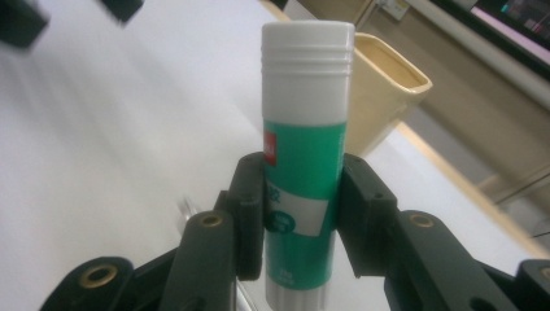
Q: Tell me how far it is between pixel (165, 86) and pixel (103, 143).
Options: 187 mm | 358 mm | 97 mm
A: 97 mm
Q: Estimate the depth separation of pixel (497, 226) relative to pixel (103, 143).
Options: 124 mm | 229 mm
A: 124 mm
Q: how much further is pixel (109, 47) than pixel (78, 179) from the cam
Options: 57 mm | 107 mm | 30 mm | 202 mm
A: 107 mm
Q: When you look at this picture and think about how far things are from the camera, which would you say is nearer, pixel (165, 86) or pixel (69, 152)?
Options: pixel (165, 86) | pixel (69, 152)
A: pixel (69, 152)
